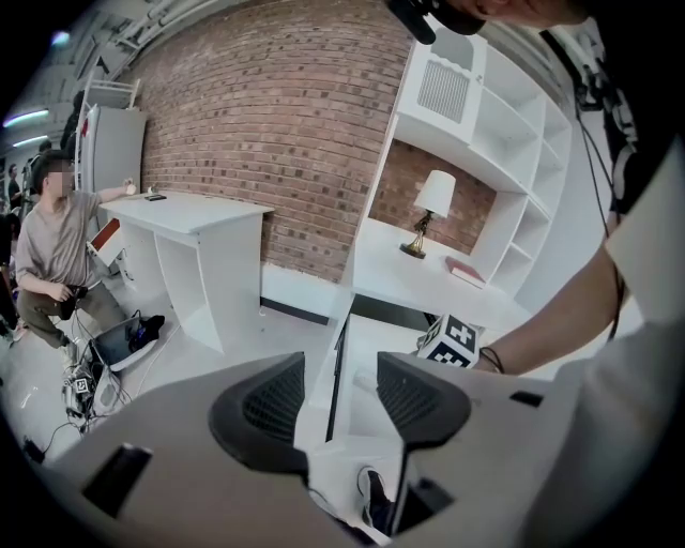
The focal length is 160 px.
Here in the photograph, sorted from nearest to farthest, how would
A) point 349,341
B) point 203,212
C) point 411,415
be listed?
1. point 411,415
2. point 349,341
3. point 203,212

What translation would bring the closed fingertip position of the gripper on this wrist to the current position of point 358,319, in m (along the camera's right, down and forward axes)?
(0.039, 0.077, 0.322)

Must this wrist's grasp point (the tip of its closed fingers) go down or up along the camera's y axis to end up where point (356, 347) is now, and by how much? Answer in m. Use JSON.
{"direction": "down", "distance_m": 0.133}

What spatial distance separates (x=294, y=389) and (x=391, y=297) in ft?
0.917

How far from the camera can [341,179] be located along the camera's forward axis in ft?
2.676

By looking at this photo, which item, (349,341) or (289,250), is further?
(289,250)

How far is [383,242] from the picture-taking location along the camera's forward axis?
0.762m

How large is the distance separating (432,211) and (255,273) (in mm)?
1035

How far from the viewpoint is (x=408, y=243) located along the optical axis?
845mm

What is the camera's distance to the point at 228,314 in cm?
75.7

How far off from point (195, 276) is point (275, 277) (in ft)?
1.792

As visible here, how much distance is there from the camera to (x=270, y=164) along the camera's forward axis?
80.1 centimetres

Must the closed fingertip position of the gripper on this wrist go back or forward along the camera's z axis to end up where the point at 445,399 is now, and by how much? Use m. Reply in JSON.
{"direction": "back", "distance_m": 0.058}

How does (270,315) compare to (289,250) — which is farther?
(270,315)

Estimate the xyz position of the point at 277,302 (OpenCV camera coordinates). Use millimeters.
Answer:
(-483, 232, 1184)

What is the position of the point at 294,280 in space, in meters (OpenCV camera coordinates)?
(-0.322, 0.062, 1.108)

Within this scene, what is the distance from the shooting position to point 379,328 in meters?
0.440

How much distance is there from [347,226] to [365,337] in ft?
2.248

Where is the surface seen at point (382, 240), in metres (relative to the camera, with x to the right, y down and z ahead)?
(0.210, -0.161, 0.794)

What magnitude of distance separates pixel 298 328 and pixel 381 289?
0.971 metres

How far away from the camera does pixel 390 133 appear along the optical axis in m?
0.459

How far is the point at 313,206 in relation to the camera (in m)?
0.896

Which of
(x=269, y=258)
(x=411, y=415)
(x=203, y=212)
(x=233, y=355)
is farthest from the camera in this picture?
(x=269, y=258)

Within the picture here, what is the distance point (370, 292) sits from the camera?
13.10 inches

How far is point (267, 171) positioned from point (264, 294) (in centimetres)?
85.6

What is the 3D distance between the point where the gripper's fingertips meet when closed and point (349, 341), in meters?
0.283

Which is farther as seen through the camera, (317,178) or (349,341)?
(317,178)
